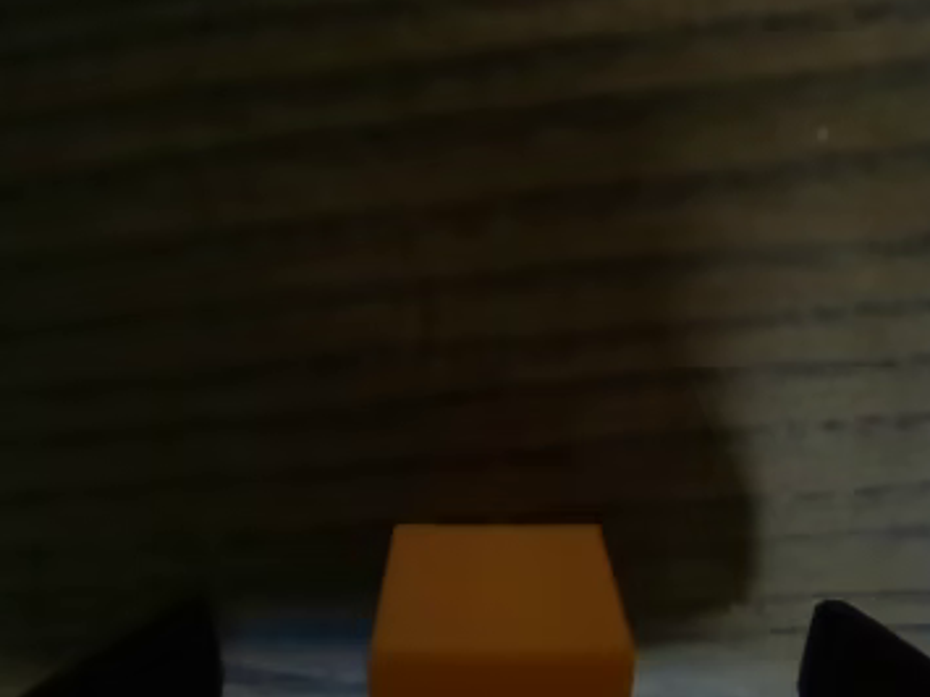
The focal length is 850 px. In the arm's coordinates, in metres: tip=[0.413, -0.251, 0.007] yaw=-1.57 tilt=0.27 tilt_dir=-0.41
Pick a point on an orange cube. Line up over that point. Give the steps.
Orange cube: at (499, 645)
Spot straight below the gripper: (502, 651)
Error right in the image ~ -0.001 m
Error up in the image ~ 0.008 m
Image right, in the arm's axes = (cos(yaw), sin(yaw)) = (cos(-1.57), sin(-1.57)) = (0.001, -1.000)
Image up, in the arm's axes = (-sin(yaw), cos(yaw)) = (1.000, 0.001)
Move = error right * image right + error up * image up = -0.001 * (0.001, -1.000) + 0.008 * (1.000, 0.001) = (0.008, 0.001) m
Goal = tip + move = (0.413, -0.251) + (0.008, 0.001) = (0.421, -0.250) m
Distance to move = sqrt(0.008**2 + 0.001**2) = 0.008 m
Lined up to begin with (within 0.02 m)? 0.008 < 0.02, so yes
